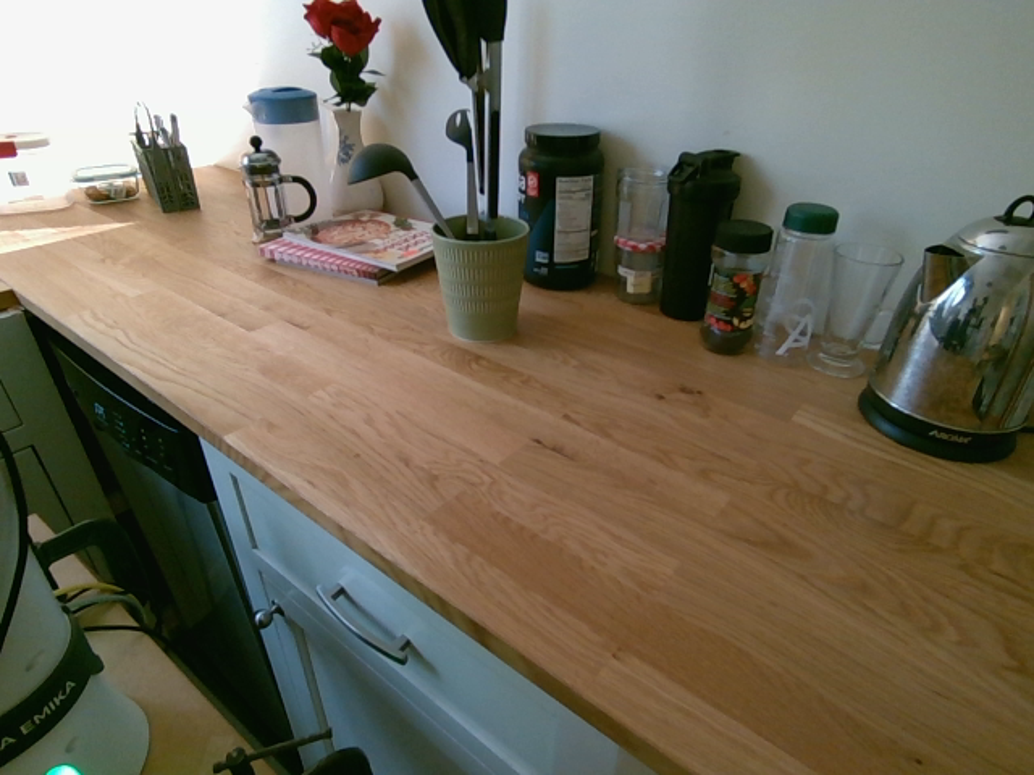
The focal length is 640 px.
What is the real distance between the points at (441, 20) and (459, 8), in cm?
3.0
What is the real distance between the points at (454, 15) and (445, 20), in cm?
1.5
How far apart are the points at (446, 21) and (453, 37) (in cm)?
1.7
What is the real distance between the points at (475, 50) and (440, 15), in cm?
5.1
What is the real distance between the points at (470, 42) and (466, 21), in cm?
2.5
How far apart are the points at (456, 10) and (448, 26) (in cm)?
2.3
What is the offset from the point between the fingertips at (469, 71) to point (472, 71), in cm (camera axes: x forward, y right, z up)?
-0.9, 0.4, -0.4
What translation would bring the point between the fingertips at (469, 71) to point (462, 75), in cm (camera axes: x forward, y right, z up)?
-0.6, -0.7, -0.6
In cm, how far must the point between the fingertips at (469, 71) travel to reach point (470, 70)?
1.4
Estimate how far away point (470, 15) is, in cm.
64.8
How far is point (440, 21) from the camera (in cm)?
65.7
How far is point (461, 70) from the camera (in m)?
0.693
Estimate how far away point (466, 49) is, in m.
0.667
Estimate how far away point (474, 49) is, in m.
0.679
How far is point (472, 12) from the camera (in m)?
0.648
